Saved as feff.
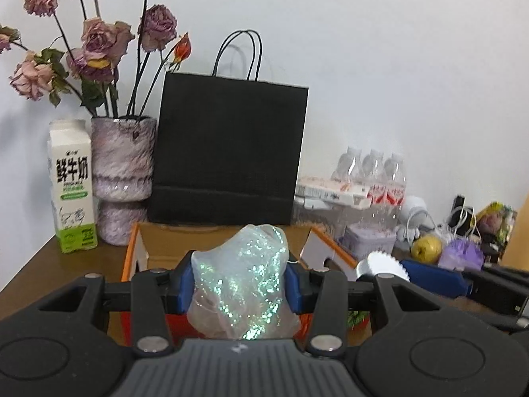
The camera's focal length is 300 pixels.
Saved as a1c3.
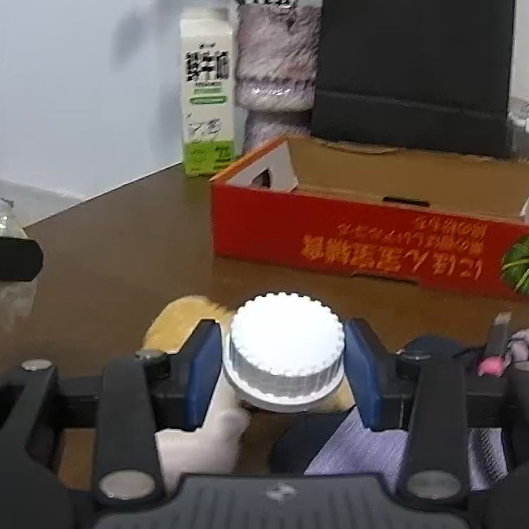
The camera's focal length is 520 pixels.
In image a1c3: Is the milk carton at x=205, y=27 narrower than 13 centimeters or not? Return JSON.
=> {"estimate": true}
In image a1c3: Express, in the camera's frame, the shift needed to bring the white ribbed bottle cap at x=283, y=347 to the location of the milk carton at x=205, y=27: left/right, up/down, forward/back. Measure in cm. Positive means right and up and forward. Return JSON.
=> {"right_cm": -11, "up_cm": 29, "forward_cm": 56}
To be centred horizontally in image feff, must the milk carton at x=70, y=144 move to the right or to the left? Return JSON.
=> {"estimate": "right"}
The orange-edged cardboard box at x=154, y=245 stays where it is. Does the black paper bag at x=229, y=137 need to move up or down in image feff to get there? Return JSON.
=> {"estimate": "down"}
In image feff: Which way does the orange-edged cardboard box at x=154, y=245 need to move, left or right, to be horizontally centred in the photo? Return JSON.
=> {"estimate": "right"}
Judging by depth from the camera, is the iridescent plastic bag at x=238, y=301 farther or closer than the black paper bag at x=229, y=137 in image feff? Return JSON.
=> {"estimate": "closer"}
